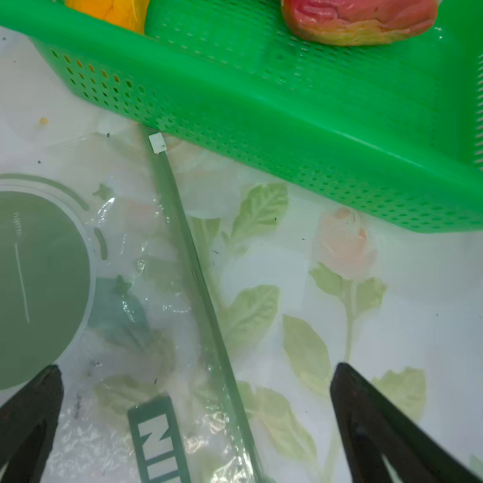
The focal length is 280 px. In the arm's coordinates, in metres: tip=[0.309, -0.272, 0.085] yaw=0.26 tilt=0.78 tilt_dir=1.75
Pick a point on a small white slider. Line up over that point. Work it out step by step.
Small white slider: pixel (156, 143)
Spot straight below the gripper: (189, 352)
Gap right in the image ≈ -0.026 m
Gap up in the image ≈ 0.134 m
Image right, in the arm's axes = (cos(yaw), sin(yaw)) = (cos(0.26), sin(0.26)) = (0.966, 0.257)
Image up, in the arm's axes = (-sin(yaw), cos(yaw)) = (-0.257, 0.966)
Move = gap right * image right + gap up * image up = -0.026 * (0.966, 0.257) + 0.134 * (-0.257, 0.966) = (-0.060, 0.123) m
Goal = tip + move = (0.309, -0.272) + (-0.060, 0.123) = (0.249, -0.149) m
Length of the move = sqrt((-0.060)^2 + 0.123^2) = 0.137 m
Lined up before the move (within 0.02 m)? 0.137 >= 0.02, so no
